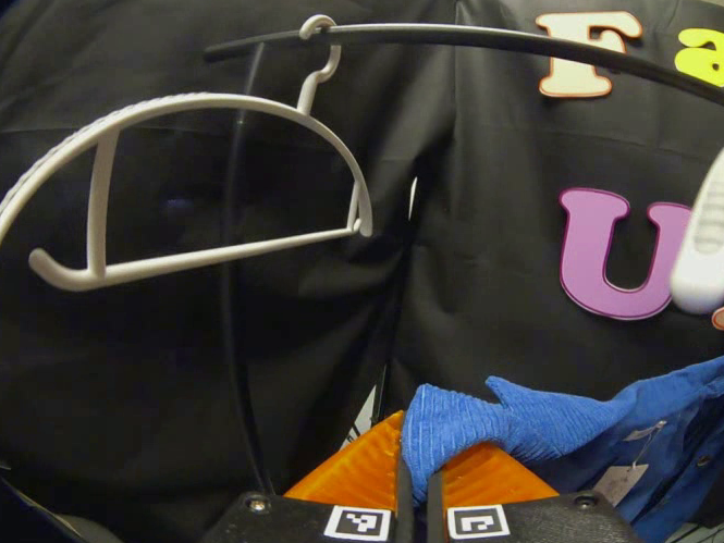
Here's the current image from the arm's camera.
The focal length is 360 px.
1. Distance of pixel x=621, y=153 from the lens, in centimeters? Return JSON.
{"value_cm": 53.7}
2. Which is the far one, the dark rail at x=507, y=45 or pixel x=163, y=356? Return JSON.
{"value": "pixel x=163, y=356"}
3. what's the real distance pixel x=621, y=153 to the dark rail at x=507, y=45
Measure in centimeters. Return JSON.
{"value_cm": 58.7}
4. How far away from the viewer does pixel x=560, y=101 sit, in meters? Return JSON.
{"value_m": 0.621}
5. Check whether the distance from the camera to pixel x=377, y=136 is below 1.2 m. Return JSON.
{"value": true}
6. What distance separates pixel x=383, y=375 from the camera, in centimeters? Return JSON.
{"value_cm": 102.9}
